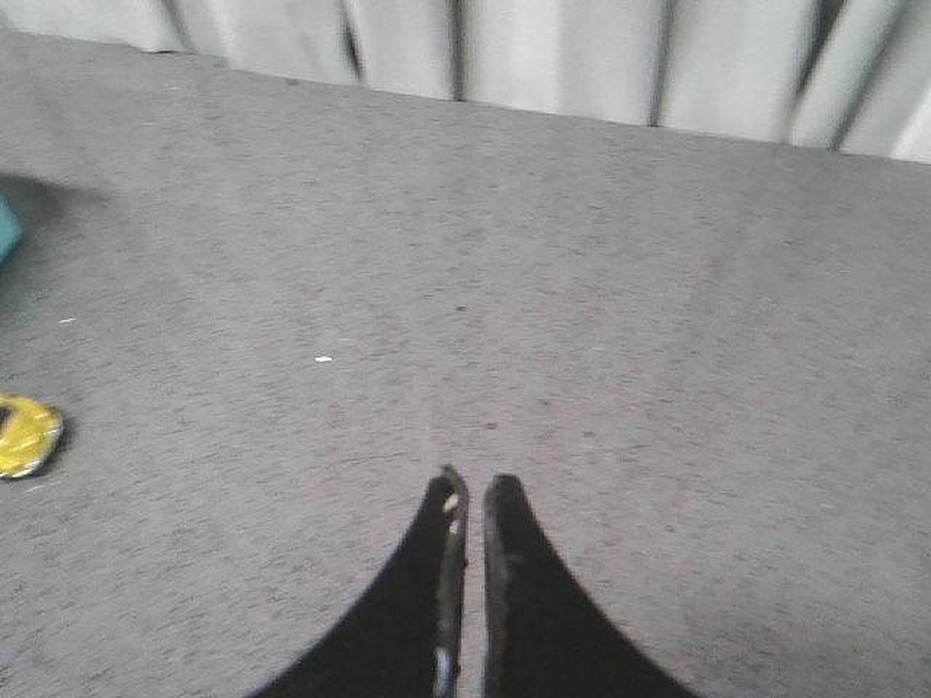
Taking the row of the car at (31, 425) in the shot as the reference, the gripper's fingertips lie below it.
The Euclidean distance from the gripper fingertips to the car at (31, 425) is 40 cm.
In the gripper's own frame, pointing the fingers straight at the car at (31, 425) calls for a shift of 25 cm to the left and 13 cm down.
